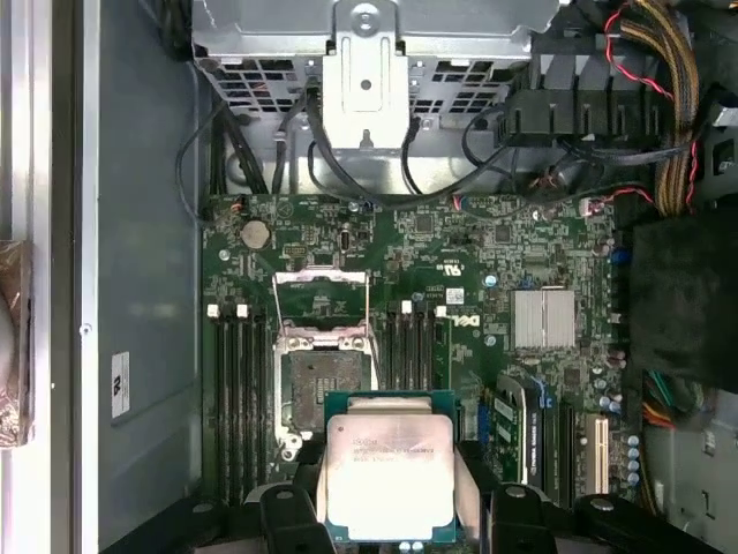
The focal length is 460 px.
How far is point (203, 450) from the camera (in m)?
0.331
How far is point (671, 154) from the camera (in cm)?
24.5
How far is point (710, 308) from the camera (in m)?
0.246
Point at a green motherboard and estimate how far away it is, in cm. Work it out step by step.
Position in the image: (454, 291)
Edges: (202, 349), (610, 348)
Size in the image = sqrt((610 - 202)^2 + (349 - 348)^2) = 408 px
True size ≈ 30.1 cm
Distance from the camera = focal length * true size / size in the image = 460 * 30.1 / 408 = 33.9 cm
